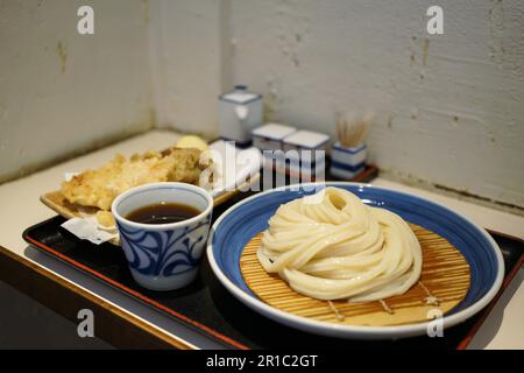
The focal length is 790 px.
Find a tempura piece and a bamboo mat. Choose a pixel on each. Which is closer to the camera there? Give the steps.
Tempura piece: at (132, 176), depth ≈ 83.6 cm
Bamboo mat: at (387, 312), depth ≈ 68.1 cm
Compare the depths: 68.1 < 83.6
Answer: bamboo mat
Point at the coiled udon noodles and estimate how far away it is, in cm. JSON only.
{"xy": [340, 248], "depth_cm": 71.7}
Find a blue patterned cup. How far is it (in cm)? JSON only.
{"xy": [163, 240], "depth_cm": 69.2}
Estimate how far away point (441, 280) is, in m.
0.720
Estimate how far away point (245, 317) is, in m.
0.689
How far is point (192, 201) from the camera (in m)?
0.745
